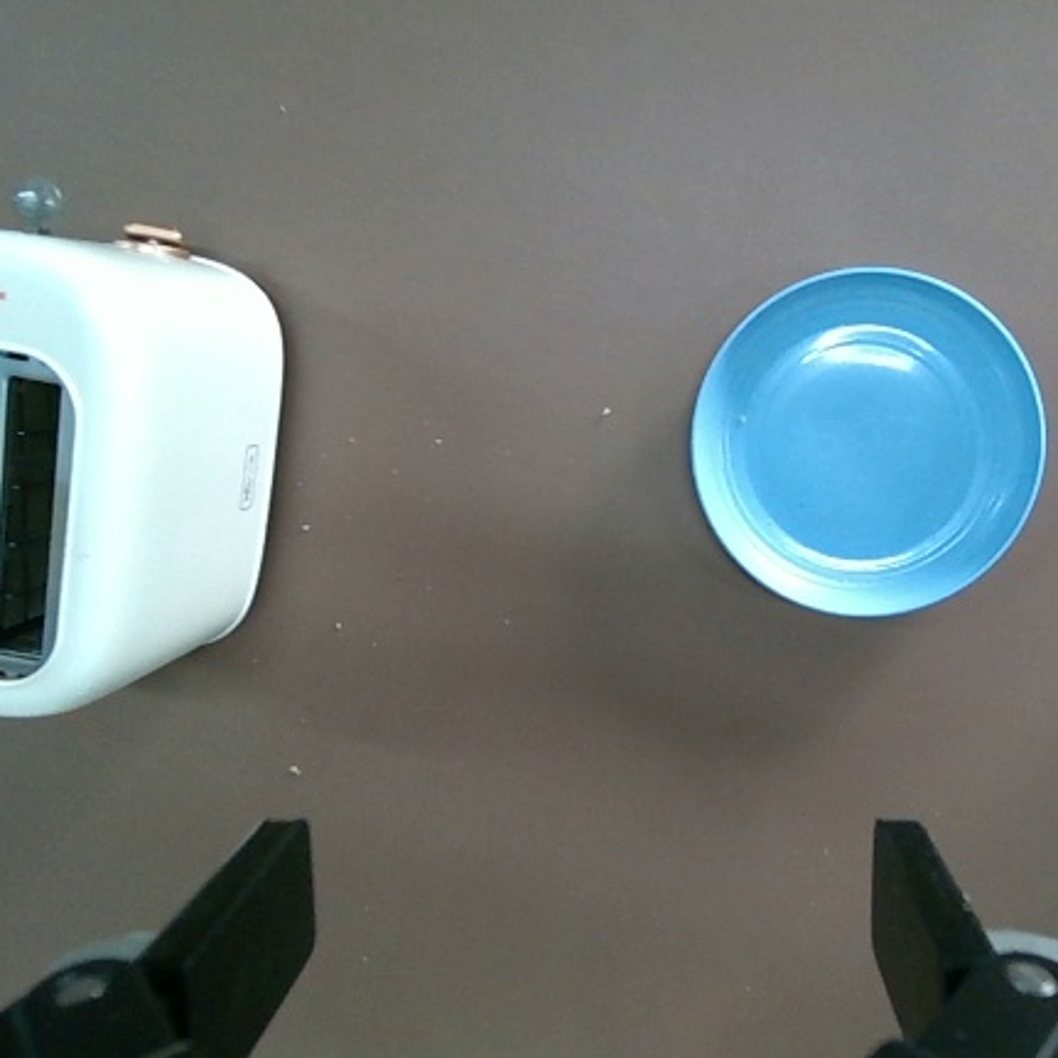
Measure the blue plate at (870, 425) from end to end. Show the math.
Physical size ≈ 19.7 cm
Edge pixels: (693, 441), (1044, 441)
Apparent size = 1044 − 693 = 351 px
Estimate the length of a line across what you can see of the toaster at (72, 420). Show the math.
Physical size ≈ 21.3 cm
Edge pixels: (70, 240), (77, 706)
Apparent size = √((77 − 70)² + (706 − 240)²) = 466 px
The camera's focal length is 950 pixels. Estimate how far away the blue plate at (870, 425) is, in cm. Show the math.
Depth = focal length × physical size ÷ apparent size = 950 × 19.7 ÷ 351 = 53.3 cm
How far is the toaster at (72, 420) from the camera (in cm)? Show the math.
Depth = focal length × physical size ÷ apparent size = 950 × 21.3 ÷ 466 = 43.4 cm
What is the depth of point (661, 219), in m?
0.550
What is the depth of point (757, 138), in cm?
54.2
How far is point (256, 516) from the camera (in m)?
0.558
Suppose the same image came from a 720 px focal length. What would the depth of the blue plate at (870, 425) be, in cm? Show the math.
Depth = focal length × physical size ÷ apparent size = 720 × 19.7 ÷ 351 = 40.4 cm
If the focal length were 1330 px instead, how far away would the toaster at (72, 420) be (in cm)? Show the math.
Depth = focal length × physical size ÷ apparent size = 1330 × 21.3 ÷ 466 = 60.8 cm
